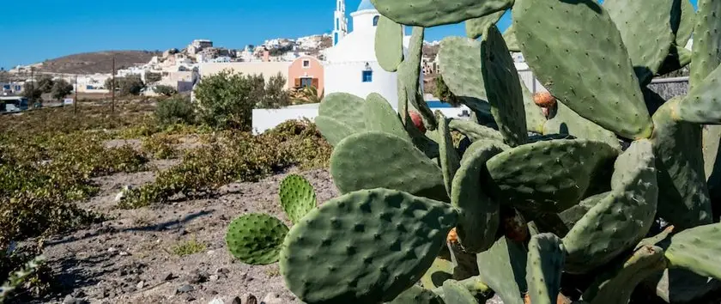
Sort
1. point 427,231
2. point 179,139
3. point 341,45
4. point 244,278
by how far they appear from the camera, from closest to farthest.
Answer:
point 427,231 < point 244,278 < point 179,139 < point 341,45

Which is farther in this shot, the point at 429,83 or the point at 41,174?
the point at 429,83

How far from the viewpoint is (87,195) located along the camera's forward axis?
8156 millimetres

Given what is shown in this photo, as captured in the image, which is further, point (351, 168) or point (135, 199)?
point (135, 199)

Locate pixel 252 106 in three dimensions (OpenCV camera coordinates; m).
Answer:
(-2.99, -1.28, 17.36)

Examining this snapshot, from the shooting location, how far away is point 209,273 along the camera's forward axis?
14.6ft

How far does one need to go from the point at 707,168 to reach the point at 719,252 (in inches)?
19.9

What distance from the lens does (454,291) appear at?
1687 mm

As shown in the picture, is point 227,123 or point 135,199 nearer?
point 135,199

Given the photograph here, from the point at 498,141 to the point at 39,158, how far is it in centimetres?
1304

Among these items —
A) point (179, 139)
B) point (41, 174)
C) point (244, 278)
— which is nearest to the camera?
point (244, 278)

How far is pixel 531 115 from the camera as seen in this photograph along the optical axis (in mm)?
2383

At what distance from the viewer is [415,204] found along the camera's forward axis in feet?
4.39

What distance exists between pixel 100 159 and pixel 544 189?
10606mm

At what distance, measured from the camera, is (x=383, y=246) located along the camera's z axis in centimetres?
133

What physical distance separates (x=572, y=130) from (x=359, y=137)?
35.0 inches

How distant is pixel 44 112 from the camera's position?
1383 inches

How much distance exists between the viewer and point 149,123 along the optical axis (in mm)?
19875

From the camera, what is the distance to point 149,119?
21109 millimetres

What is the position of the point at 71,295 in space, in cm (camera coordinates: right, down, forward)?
(-190, 95, 411)

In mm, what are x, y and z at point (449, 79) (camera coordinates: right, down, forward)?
(307, -250, 2156)

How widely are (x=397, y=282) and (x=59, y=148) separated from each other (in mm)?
15115

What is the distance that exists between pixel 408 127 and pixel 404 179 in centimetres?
50
